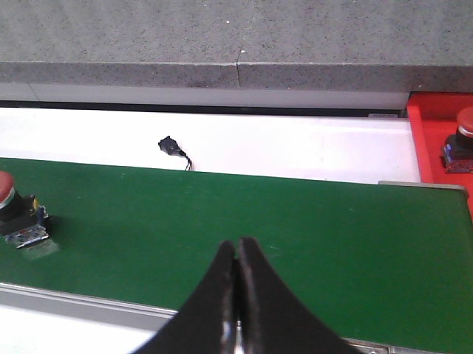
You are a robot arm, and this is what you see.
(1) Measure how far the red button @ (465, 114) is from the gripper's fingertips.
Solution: The gap from the gripper tips to the red button @ (465, 114) is around 37.4 cm.
